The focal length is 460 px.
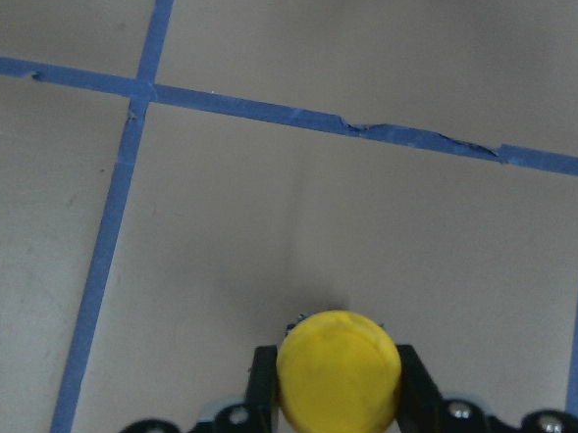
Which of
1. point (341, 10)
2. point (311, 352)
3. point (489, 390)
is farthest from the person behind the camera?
point (341, 10)

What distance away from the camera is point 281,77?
0.24 metres

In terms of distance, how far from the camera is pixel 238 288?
8.94 inches

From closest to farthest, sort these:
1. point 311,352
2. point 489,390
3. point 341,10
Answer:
point 311,352 < point 489,390 < point 341,10

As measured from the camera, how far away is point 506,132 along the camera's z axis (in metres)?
0.23

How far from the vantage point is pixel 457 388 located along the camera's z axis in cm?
21.7

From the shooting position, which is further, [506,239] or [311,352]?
[506,239]

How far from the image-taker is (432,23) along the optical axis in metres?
0.24

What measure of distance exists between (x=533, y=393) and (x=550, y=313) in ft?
0.13

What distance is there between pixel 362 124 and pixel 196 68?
92mm

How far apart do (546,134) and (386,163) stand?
8.3cm

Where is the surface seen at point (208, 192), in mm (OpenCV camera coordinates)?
(-41, -12, 233)

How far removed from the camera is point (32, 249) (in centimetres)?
23.4

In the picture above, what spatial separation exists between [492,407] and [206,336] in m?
0.14

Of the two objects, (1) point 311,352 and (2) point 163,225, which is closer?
(1) point 311,352

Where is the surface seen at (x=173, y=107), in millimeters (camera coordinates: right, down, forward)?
(-60, -57, 239)

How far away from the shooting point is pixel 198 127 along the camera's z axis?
9.33 inches

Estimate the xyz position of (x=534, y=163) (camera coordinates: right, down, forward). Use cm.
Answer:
(12.4, -2.7, 22.8)

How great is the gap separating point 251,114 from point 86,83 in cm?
8.9

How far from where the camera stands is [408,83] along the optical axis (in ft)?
0.77

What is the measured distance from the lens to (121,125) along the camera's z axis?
239 mm

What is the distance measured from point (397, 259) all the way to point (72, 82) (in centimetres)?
19.3
